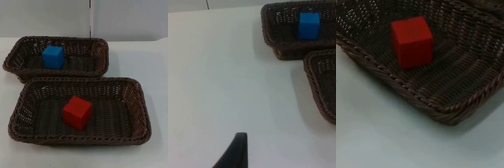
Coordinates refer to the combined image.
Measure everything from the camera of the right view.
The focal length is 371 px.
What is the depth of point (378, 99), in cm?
52.5
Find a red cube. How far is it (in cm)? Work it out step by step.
Pixel: (412, 42)
Edge pixels: (408, 18), (418, 66)
Size in pixels = √((418 - 408)² + (66 - 18)²) = 49 px
True size ≈ 7.0 cm
Distance = focal length × true size / size in pixels = 371 × 7.0 / 49 = 53.0 cm
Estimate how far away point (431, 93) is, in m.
0.512
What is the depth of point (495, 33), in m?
0.531
